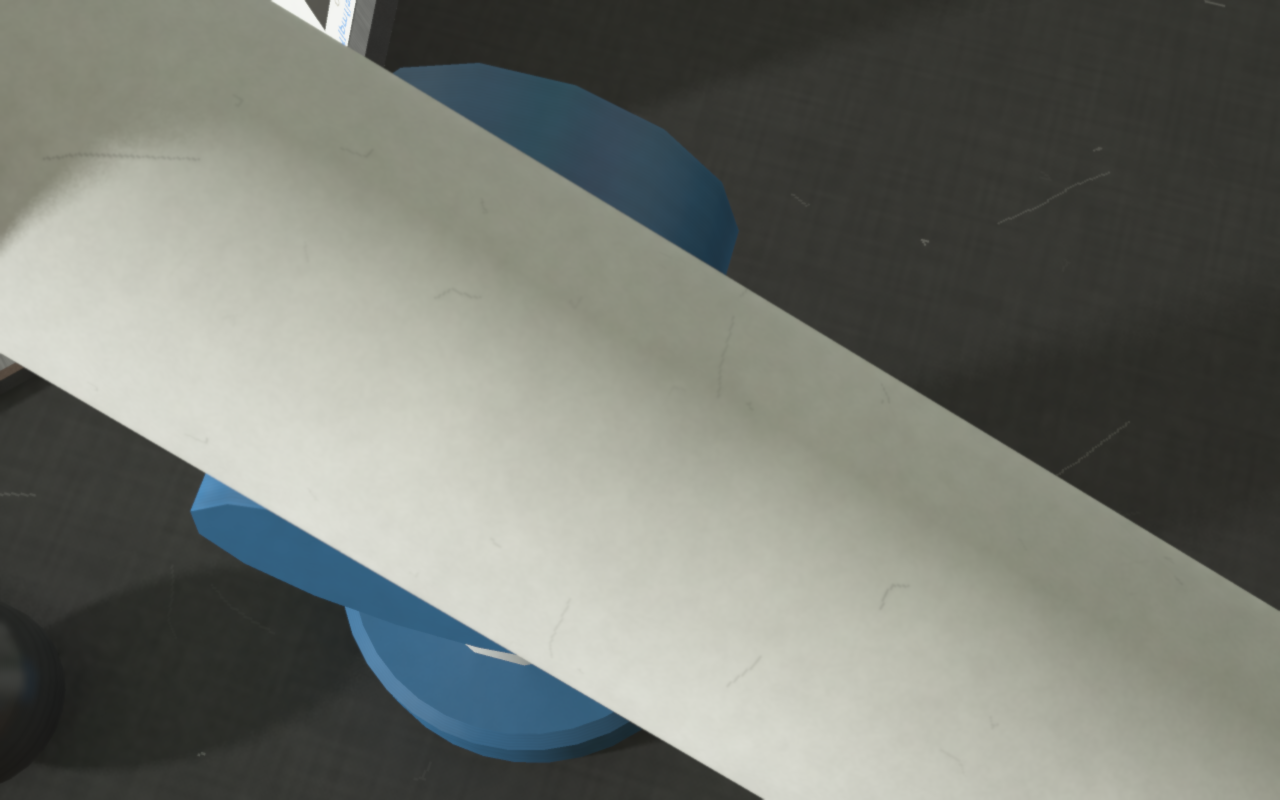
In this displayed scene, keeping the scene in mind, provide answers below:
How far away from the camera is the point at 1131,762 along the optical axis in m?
0.20

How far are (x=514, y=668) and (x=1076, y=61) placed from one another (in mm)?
299

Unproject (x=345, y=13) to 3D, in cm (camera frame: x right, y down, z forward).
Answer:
(-9.0, -11.8, 45.3)

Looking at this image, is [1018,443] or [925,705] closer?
[925,705]

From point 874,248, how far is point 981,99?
72mm

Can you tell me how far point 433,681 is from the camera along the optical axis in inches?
16.68

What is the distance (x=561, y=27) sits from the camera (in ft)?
1.78

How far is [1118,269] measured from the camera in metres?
0.51

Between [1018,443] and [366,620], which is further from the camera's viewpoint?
[1018,443]

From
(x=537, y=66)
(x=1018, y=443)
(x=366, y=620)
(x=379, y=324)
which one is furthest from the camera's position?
(x=537, y=66)

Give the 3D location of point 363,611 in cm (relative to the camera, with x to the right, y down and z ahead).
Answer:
(-6.1, 4.7, 32.8)

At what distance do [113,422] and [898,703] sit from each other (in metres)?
0.36

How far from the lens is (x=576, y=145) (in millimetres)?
280

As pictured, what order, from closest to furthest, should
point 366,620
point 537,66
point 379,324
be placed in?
point 379,324
point 366,620
point 537,66

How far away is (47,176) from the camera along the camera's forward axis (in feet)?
0.64

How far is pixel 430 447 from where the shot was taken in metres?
0.20

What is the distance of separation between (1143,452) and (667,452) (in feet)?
1.07

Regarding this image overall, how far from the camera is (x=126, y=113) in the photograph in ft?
0.64

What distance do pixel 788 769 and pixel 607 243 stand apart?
0.08 m

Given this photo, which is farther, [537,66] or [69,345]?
[537,66]

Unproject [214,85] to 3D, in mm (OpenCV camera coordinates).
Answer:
(-57, -42, 199)

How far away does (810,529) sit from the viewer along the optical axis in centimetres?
20.1
